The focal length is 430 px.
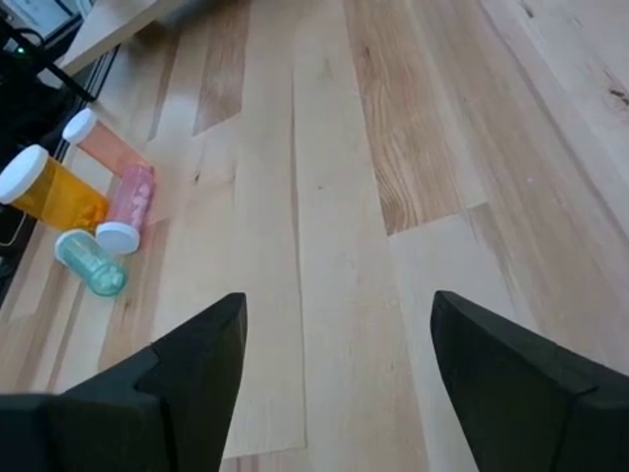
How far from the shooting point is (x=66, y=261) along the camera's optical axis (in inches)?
10.58

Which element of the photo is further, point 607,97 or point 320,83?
point 320,83

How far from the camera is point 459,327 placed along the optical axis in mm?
88

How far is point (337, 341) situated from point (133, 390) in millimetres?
123

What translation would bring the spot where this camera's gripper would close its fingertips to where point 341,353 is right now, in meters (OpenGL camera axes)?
(0.004, -0.028, -0.061)

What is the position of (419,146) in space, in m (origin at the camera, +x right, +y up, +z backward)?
(0.051, 0.044, -0.208)

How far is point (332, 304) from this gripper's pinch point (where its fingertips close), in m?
0.076

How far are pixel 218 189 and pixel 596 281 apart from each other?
0.206 meters

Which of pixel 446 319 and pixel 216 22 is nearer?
pixel 446 319

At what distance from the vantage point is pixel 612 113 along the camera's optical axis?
17.0cm

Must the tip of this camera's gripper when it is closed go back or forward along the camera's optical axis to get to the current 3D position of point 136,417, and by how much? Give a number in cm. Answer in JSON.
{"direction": "back", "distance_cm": 5.9}

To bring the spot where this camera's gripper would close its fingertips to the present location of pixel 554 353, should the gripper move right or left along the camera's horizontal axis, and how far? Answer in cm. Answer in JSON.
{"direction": "right", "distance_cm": 3.3}

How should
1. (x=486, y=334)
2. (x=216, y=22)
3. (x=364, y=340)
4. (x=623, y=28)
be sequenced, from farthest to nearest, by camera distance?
(x=216, y=22) → (x=623, y=28) → (x=364, y=340) → (x=486, y=334)

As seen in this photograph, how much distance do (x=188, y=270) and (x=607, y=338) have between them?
0.197 meters

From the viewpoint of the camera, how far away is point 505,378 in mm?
73

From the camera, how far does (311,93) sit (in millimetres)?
276

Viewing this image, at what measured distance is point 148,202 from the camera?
300 millimetres

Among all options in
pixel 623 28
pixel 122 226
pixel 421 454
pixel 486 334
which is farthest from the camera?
pixel 122 226

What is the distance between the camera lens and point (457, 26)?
0.794ft

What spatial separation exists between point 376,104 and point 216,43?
0.229 m

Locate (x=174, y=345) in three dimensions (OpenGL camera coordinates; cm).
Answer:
(-2.5, -1.9, -7.3)

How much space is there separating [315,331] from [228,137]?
171 mm

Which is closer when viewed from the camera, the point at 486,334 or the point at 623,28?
the point at 486,334

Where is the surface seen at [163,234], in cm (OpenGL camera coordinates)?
(-10.0, 0.1, -27.3)

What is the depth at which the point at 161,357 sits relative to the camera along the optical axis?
0.068 m

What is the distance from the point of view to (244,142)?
28.4 cm

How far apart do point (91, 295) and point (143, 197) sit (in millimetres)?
76
